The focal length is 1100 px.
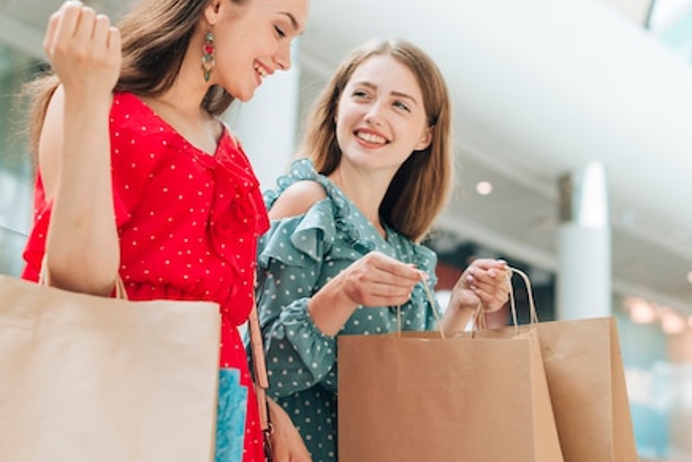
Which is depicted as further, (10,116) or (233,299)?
(10,116)

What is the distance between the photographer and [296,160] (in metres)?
2.72

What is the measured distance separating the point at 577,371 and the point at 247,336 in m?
0.62

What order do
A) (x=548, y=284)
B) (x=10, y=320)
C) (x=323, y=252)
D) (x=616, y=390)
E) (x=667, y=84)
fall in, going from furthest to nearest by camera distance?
(x=548, y=284)
(x=667, y=84)
(x=323, y=252)
(x=616, y=390)
(x=10, y=320)

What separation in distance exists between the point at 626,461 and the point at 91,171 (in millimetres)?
1149

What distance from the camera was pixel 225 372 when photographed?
1485mm

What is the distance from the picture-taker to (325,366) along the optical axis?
219cm

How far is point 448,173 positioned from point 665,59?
10.4 m

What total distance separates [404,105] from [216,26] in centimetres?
82

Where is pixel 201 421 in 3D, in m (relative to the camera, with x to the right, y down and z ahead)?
(-0.17, 0.23, 1.33)

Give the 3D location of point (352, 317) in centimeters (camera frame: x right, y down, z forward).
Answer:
(1, 19, 242)

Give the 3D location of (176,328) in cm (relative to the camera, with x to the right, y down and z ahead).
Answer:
(-21, 12, 135)

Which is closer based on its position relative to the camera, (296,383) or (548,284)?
(296,383)

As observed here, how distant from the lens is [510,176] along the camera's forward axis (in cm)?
1288

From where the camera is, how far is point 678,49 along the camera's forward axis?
13.5 meters

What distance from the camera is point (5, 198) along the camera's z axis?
33.0 feet

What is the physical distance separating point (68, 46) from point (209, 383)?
1.48ft

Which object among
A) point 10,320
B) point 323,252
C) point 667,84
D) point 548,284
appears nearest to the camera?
point 10,320

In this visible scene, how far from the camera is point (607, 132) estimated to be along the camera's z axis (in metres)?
11.6

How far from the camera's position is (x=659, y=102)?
12150mm

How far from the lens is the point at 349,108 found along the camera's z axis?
2641 millimetres

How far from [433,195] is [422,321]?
406 millimetres

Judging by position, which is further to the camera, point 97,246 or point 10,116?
point 10,116
